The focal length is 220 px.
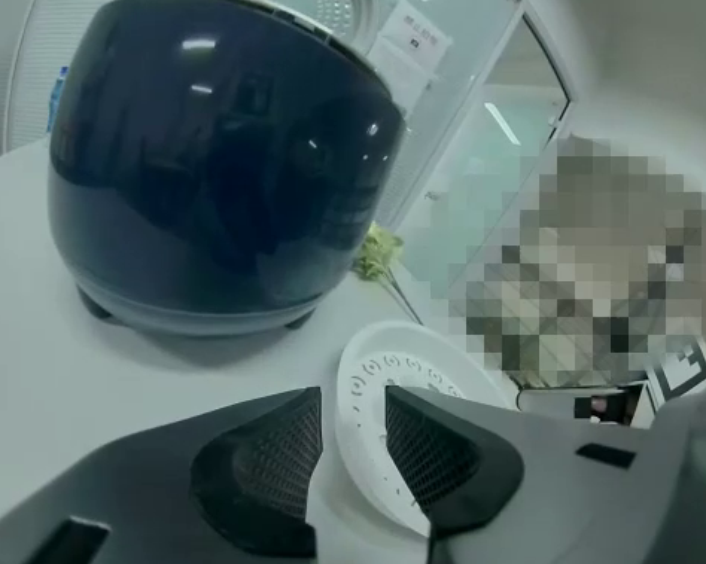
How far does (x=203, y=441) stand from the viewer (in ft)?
0.167

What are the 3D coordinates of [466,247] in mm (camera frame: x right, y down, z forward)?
(985, -295, 1811)

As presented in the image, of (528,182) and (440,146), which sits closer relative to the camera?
(440,146)

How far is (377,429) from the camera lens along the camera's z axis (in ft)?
0.561

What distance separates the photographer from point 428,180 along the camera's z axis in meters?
1.298

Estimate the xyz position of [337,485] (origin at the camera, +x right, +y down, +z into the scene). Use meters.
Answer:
(-0.011, 0.143, 0.127)

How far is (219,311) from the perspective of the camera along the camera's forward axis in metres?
0.118

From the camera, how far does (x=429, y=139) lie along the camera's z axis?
3.402 ft

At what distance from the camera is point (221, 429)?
0.192 feet

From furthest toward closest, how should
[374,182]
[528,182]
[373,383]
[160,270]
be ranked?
[528,182] → [373,383] → [374,182] → [160,270]

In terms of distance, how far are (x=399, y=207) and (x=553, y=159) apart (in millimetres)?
1430

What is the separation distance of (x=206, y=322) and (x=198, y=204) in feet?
0.230

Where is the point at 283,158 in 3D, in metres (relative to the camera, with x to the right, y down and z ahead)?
(-0.031, -0.055, 0.091)

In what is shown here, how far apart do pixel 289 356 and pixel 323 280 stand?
0.297 feet

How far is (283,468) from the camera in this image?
0.228ft

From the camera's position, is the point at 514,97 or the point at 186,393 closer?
the point at 186,393

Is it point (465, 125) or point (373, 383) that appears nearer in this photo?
point (373, 383)

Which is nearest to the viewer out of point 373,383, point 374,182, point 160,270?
point 160,270

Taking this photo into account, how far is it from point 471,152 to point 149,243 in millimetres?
1626

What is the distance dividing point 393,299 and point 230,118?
356 millimetres

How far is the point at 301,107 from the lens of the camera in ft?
0.267

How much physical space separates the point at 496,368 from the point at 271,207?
1.551ft

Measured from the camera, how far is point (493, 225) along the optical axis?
1.676 metres
